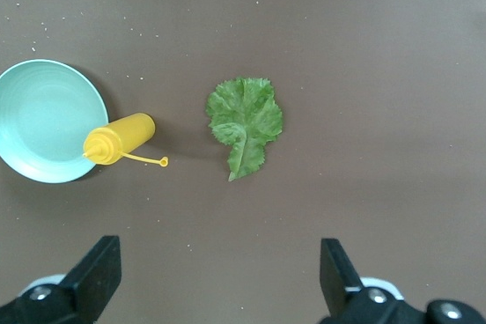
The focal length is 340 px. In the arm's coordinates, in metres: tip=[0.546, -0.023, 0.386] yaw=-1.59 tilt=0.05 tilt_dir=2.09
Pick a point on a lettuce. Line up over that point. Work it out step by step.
Lettuce: pixel (245, 114)
Where the gripper would land: (248, 125)
Offset right in the image ≈ -0.004 m
Offset up in the image ≈ 0.019 m
Image right, in the arm's axes = (cos(yaw), sin(yaw)) = (cos(-1.59), sin(-1.59)) = (-0.019, -1.000)
Image up, in the arm's axes = (-sin(yaw), cos(yaw)) = (1.000, -0.019)
Move = offset right × image right + offset up × image up = -0.004 × (-0.019, -1.000) + 0.019 × (1.000, -0.019) = (0.019, 0.004) m
Goal = tip + move = (0.546, -0.023) + (0.019, 0.004) = (0.565, -0.019) m
Length of the move = √(0.019² + 0.004²) = 0.019 m
Already lined up (within 0.02 m)? 0.019 < 0.02, so yes
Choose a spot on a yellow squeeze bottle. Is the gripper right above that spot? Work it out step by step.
Yellow squeeze bottle: pixel (109, 143)
Where the gripper would land: (248, 125)
Offset right in the image ≈ -0.162 m
Offset up in the image ≈ 0.003 m
Image right, in the arm's axes = (cos(yaw), sin(yaw)) = (cos(-1.59), sin(-1.59)) = (-0.019, -1.000)
Image up, in the arm's axes = (-sin(yaw), cos(yaw)) = (1.000, -0.019)
Move = offset right × image right + offset up × image up = -0.162 × (-0.019, -1.000) + 0.003 × (1.000, -0.019) = (0.006, 0.162) m
Goal = tip + move = (0.546, -0.023) + (0.006, 0.162) = (0.552, 0.139) m
Length of the move = √(0.006² + 0.162²) = 0.162 m
Lined up (within 0.02 m)? 0.162 ≥ 0.02, so no
